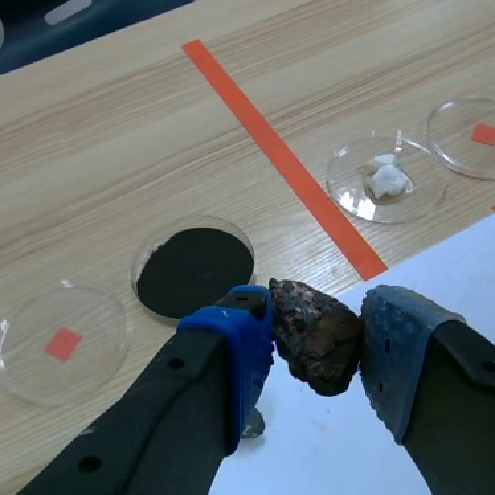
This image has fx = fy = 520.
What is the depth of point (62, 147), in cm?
44.8
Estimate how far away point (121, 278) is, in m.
0.375
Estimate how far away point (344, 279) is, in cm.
36.2
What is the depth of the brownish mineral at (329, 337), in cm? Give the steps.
Actual size: about 2.2 cm
Endpoints: (274, 337), (361, 337)
Apparent size = 361 - 274 = 87 px
Depth = focal length * actual size / apparent size = 520 * 2.2 / 87 = 13.1 cm
